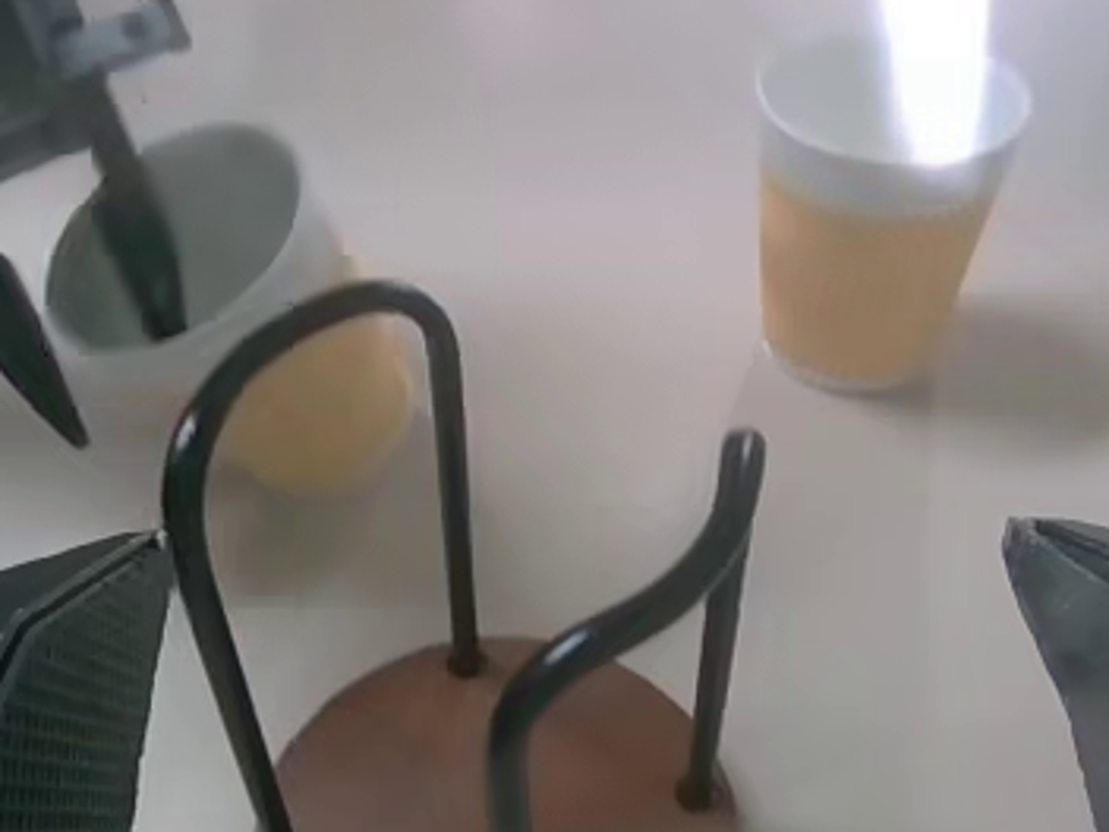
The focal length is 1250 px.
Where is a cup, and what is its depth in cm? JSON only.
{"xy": [918, 190], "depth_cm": 32.2}
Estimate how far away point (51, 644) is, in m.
0.077
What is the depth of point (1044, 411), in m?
0.368
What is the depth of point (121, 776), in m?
0.091
